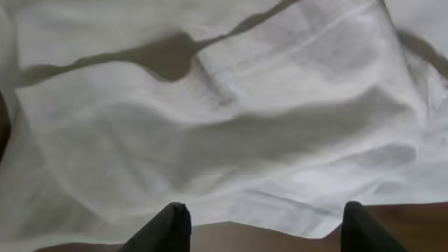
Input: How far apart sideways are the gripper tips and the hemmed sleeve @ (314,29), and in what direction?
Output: My estimate is 2.6 centimeters to the right.
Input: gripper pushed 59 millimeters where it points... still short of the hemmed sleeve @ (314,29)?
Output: Yes.
